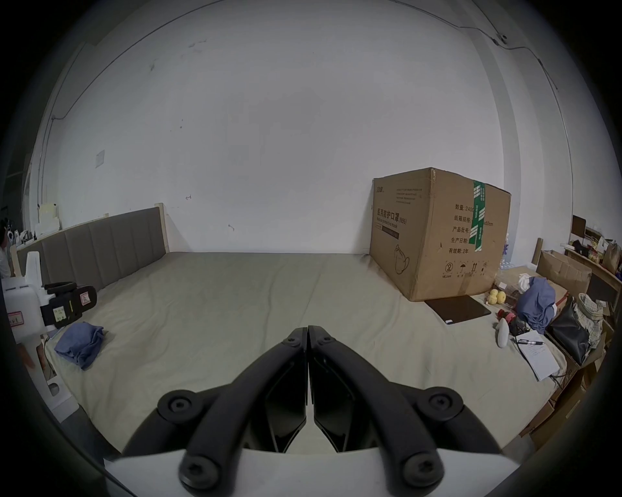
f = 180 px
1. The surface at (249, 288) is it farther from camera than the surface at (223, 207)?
no
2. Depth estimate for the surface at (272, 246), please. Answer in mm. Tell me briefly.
Estimated at 1184 millimetres.
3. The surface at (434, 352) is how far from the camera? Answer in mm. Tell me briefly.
Somewhere near 336 millimetres.
